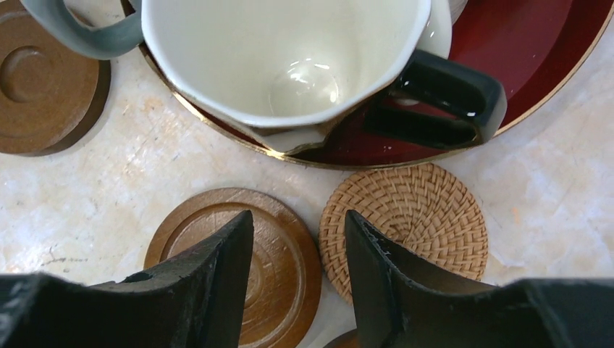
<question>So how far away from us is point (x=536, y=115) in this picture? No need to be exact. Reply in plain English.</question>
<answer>Along the camera's viewing axis, point (x=536, y=115) is 8 inches out.</answer>
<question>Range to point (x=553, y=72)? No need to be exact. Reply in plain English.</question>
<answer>The estimated depth of point (x=553, y=72) from the camera is 7 inches.</answer>
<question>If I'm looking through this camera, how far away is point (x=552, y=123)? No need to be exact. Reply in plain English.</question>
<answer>From where the picture was taken, point (x=552, y=123) is about 7 inches away.</answer>
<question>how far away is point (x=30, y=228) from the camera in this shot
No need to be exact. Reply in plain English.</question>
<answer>From the lens, point (x=30, y=228) is about 8 inches away.</answer>
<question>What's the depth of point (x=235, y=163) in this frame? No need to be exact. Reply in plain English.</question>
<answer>The distance between the lens and point (x=235, y=163) is 8 inches.</answer>
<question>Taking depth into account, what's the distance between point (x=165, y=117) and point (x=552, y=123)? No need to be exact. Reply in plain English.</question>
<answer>Point (x=165, y=117) and point (x=552, y=123) are 10 inches apart.</answer>
